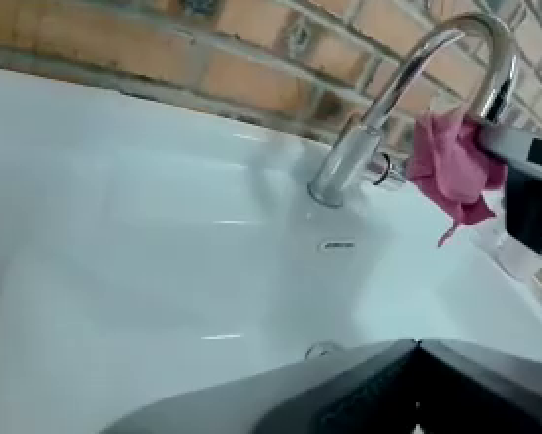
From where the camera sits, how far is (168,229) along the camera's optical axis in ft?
0.91

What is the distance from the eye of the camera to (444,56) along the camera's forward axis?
0.33 m

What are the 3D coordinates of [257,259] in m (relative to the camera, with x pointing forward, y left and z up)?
(0.295, 0.013, -0.040)

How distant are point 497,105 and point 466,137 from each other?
0.06 m

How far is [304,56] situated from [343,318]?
28.3 cm

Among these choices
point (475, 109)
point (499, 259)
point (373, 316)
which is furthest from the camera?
point (499, 259)

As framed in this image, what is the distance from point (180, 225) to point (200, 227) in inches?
0.68

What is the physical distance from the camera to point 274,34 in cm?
28.2

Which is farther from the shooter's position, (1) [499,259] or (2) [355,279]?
(1) [499,259]

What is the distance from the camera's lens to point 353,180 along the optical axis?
0.34 m

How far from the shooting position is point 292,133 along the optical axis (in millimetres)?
374

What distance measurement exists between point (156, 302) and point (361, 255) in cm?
21.8

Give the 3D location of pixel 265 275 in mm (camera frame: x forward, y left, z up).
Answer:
(290, 7, -54)

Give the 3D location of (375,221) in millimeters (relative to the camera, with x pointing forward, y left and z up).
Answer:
(377, -134, -8)

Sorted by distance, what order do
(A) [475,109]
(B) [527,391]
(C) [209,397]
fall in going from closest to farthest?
1. (B) [527,391]
2. (C) [209,397]
3. (A) [475,109]

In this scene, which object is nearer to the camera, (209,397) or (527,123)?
(209,397)

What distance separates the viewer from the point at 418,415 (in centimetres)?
9.4

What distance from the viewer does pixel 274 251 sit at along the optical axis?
306 millimetres

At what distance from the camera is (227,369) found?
238 millimetres

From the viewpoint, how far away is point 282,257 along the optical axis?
1.002ft

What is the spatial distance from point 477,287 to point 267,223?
1.087ft

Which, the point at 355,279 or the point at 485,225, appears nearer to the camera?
the point at 355,279

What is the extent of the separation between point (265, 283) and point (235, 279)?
0.090 ft
